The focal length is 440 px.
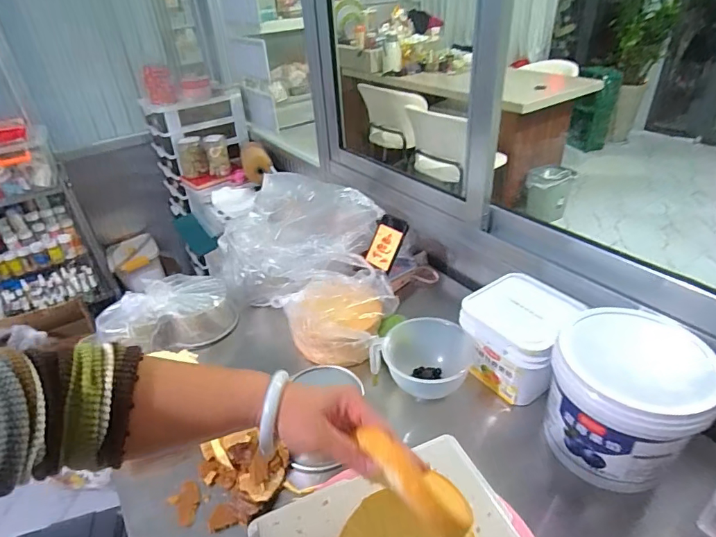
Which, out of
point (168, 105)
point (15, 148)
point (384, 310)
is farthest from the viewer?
point (168, 105)

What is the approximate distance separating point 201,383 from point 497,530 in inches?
13.70

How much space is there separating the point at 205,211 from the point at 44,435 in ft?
4.022

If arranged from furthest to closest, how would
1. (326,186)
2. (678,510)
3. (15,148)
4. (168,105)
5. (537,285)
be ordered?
(168,105)
(15,148)
(326,186)
(537,285)
(678,510)

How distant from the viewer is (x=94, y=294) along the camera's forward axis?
1620mm

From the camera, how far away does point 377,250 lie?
0.999 m

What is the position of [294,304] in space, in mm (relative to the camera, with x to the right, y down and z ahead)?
(-127, 71, 880)

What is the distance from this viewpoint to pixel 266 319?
1040mm

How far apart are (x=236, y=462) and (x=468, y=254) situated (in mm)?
666

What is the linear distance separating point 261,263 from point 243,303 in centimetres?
9.8

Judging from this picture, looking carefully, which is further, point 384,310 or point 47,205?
point 47,205

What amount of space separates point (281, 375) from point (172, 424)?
0.340 ft

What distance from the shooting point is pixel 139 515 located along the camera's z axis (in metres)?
0.636

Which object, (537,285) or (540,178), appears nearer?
(537,285)

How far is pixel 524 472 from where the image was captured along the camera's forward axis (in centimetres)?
78.1

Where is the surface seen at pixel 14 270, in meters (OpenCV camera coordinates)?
(-1.220, 0.006, 1.567)

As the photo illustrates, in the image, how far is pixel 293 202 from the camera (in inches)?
40.56

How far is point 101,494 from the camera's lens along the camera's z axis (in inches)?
55.58

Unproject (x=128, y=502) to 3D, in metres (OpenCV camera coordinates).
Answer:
(-0.343, 0.350, 0.659)

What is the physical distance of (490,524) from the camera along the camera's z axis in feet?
1.562

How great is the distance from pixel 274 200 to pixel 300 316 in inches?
13.63

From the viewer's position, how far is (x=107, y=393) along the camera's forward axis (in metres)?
0.374

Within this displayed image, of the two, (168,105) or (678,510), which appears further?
(168,105)
